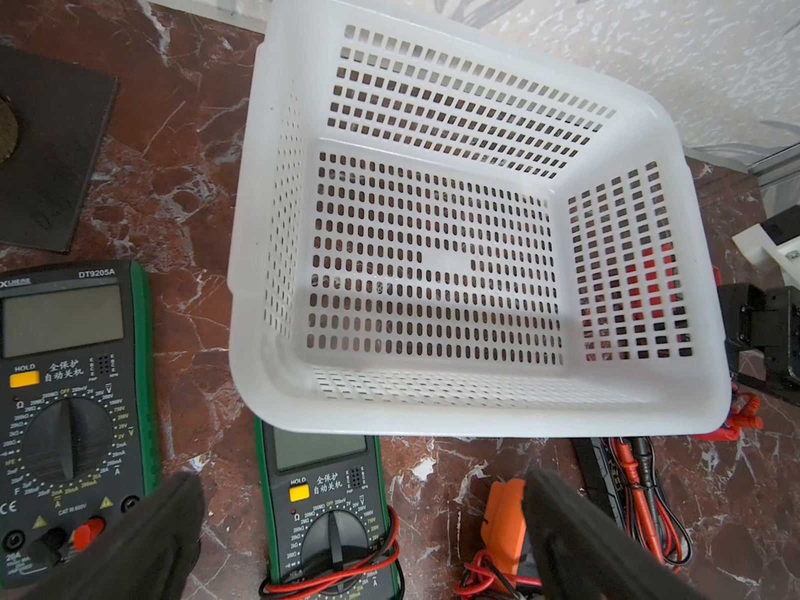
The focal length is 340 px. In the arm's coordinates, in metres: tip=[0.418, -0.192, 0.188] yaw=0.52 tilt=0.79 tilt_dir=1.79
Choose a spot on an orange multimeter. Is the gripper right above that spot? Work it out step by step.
Orange multimeter: pixel (505, 519)
Where the gripper would land: (300, 435)
Offset right in the picture ≈ 0.148 m
Offset up in the picture ≈ -0.056 m
Picture right, in the arm's axes = (cos(yaw), sin(yaw)) = (cos(0.52), sin(0.52)) = (0.868, 0.497)
Picture up, in the arm's axes = (-sin(yaw), cos(yaw)) = (-0.497, 0.868)
Move = offset right × picture right + offset up × picture up = 0.148 × (0.868, 0.497) + (-0.056) × (-0.497, 0.868) = (0.156, 0.025) m
New position = tip + move = (0.418, -0.192) + (0.156, 0.025) = (0.574, -0.167) m
Length of the move = √(0.156² + 0.025²) = 0.158 m
Lined up (within 0.02 m)? 0.158 ≥ 0.02, so no
